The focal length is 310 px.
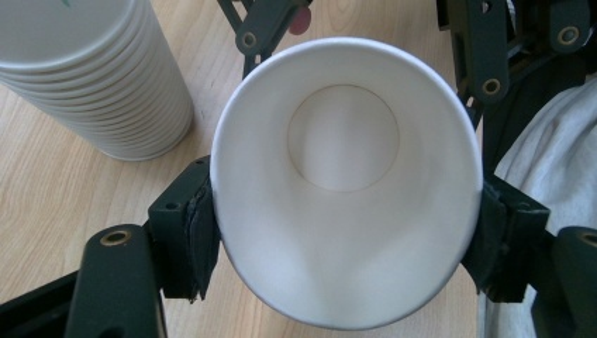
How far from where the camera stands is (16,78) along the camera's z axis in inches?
4.54

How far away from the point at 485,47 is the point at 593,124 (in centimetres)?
19.4

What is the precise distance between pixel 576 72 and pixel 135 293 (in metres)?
0.33

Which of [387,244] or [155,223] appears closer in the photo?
[155,223]

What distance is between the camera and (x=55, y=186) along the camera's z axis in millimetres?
193

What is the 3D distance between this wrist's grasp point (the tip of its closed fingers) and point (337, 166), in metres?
0.03

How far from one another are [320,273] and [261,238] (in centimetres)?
2.1

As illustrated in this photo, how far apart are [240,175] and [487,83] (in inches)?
3.25

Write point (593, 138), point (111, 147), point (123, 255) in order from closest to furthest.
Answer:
point (123, 255) → point (111, 147) → point (593, 138)

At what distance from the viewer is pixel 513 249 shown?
0.221 ft

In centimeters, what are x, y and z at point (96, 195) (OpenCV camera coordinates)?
(-12.9, 1.6, 19.4)

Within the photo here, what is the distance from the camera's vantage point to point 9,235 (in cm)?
18.2

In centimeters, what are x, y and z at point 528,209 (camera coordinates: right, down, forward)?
(5.0, 0.9, 6.5)

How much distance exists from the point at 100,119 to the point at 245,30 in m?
0.09

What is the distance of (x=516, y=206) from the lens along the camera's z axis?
0.07 meters

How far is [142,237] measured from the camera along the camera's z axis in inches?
2.63

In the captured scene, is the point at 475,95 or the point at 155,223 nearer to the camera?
the point at 155,223

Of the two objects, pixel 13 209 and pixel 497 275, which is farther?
pixel 13 209

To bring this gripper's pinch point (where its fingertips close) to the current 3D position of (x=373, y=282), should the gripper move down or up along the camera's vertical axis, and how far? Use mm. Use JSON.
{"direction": "down", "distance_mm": 31}

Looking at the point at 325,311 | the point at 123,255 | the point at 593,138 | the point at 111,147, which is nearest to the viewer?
the point at 123,255

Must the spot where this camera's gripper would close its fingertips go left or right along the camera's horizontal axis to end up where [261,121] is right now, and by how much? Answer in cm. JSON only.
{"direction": "left", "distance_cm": 2.1}

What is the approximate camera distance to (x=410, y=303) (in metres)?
0.08

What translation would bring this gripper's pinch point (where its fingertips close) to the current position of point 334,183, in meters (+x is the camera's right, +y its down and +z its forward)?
(0.007, 0.005, 0.029)

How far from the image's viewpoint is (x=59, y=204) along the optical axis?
19.0 centimetres

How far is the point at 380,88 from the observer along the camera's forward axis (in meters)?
0.10

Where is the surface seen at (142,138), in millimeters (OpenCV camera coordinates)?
(-92, -18, 180)
